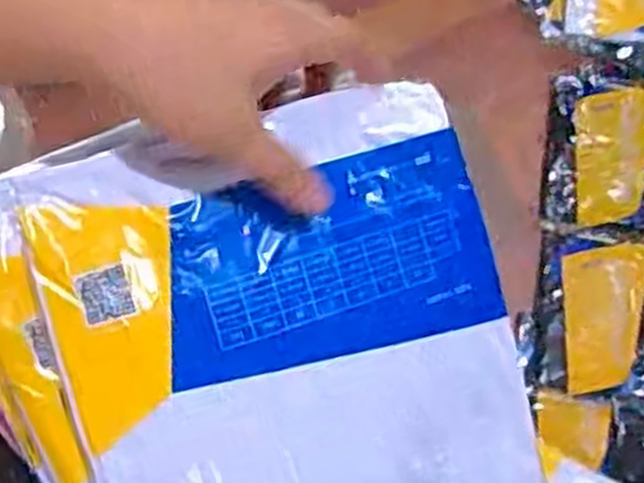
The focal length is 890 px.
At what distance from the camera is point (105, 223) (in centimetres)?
40.0

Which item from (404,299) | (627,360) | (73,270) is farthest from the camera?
(627,360)

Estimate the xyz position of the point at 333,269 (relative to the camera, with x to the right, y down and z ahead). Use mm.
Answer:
(5, 13, 426)

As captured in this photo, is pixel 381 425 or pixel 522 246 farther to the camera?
pixel 522 246

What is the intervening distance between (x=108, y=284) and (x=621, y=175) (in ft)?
2.74

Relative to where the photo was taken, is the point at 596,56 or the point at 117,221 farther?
the point at 596,56

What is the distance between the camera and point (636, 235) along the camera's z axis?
3.650 ft

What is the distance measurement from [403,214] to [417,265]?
1.02 inches

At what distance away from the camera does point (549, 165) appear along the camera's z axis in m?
1.13

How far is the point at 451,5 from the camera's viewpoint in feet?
3.77

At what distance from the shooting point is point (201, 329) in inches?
16.10

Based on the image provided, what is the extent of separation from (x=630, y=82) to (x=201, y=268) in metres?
0.90

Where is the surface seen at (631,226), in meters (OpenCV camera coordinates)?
(0.381, -0.019, 1.114)

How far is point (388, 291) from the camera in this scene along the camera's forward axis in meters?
0.43

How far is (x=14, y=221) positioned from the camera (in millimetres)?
396

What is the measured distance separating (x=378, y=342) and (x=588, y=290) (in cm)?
70.3

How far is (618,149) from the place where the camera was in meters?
1.10

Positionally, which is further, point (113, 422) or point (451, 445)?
point (451, 445)

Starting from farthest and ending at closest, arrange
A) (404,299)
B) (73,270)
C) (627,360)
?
(627,360), (404,299), (73,270)

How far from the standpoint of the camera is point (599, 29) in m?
1.14

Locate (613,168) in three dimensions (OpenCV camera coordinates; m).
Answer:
(0.355, -0.090, 1.098)

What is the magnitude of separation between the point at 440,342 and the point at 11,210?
215mm

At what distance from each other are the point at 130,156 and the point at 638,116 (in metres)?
0.85
